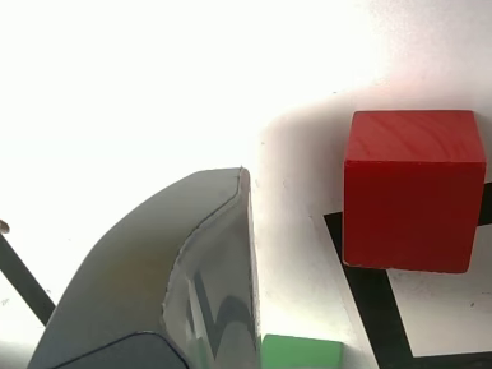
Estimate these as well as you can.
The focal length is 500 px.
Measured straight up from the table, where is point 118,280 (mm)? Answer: 118
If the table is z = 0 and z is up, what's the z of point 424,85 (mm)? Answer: 0
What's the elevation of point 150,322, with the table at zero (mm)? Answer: 126
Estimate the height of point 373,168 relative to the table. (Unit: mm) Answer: 38
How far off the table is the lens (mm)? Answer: 174
